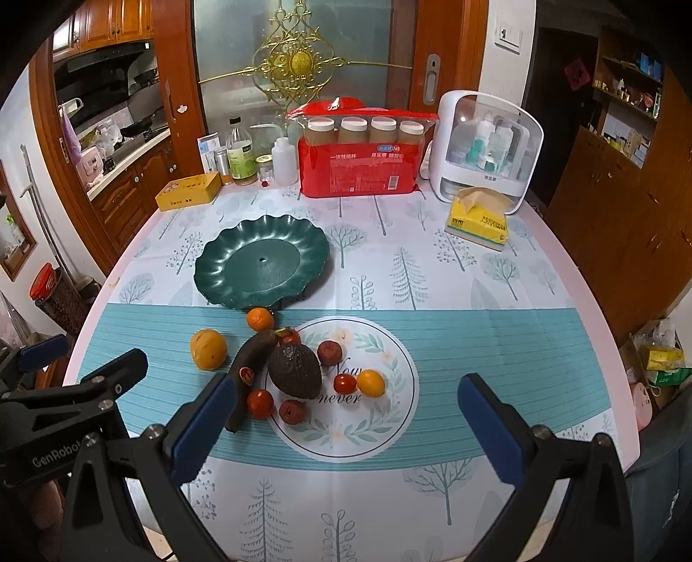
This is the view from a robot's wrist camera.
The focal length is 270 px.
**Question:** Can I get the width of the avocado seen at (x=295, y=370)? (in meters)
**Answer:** 0.062 m

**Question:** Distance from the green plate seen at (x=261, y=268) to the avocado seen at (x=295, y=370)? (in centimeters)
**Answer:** 22.2 cm

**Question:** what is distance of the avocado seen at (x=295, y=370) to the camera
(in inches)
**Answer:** 11.1 in

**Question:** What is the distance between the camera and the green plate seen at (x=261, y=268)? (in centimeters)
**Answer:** 43.8 cm

